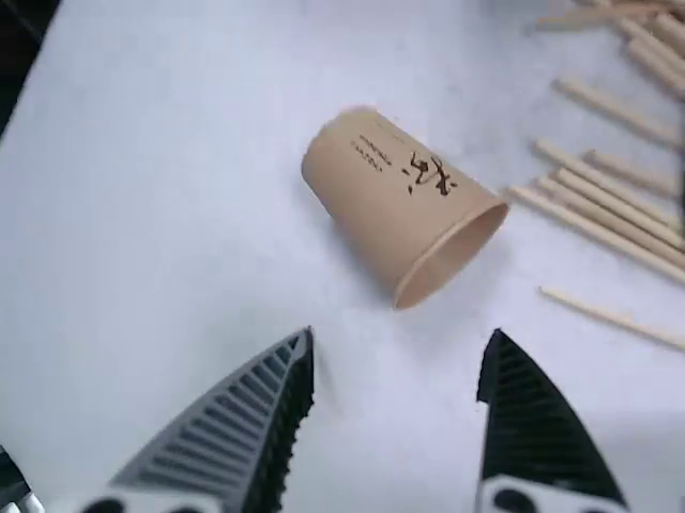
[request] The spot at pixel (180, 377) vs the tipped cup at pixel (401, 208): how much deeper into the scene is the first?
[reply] 15.9 cm more distance.
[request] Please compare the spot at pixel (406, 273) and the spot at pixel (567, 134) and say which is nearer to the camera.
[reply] The spot at pixel (406, 273), by the look of it.
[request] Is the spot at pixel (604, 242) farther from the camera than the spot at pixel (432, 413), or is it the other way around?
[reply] The spot at pixel (432, 413) is more distant.
